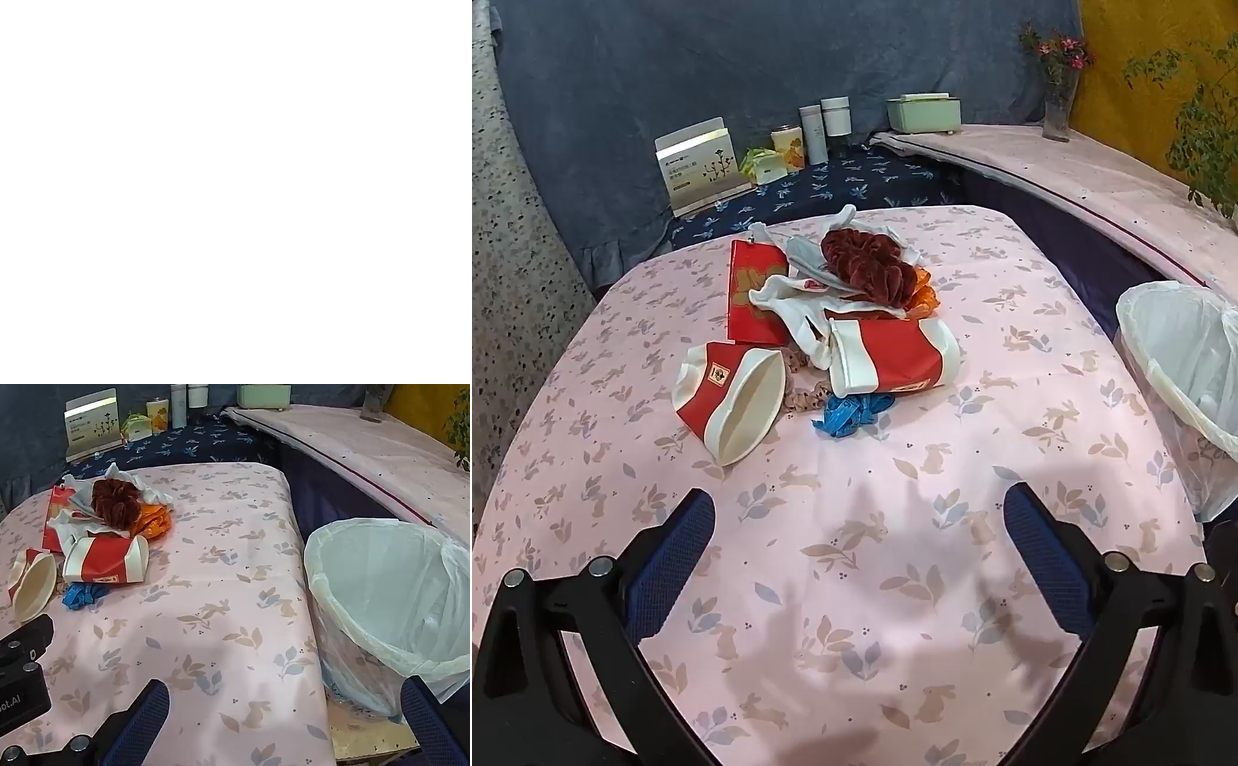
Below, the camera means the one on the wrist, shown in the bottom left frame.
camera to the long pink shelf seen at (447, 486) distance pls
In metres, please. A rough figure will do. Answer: Approximately 0.46 m
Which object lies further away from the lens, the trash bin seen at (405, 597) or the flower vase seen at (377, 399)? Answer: The flower vase
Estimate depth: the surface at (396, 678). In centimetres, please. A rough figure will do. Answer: Approximately 23 cm
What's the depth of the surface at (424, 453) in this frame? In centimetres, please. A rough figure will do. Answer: Approximately 65 cm
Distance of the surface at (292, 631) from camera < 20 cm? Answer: No
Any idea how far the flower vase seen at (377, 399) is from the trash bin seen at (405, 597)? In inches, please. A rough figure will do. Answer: Approximately 39 in
